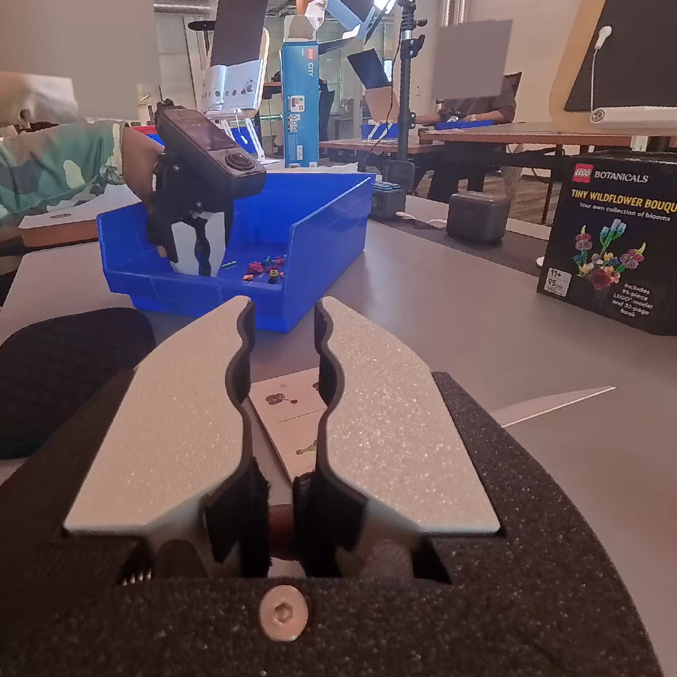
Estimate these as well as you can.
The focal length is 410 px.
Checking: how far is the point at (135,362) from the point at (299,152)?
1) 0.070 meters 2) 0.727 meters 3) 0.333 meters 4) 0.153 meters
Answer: 2
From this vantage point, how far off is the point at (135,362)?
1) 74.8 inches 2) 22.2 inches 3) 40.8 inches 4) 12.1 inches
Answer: 4
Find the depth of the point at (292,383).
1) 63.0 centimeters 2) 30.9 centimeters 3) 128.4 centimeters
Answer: 2
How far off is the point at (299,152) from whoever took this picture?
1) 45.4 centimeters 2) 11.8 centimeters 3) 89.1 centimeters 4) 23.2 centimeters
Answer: 3
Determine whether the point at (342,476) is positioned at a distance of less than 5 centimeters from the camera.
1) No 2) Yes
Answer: 1
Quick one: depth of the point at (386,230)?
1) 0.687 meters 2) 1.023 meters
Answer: 1
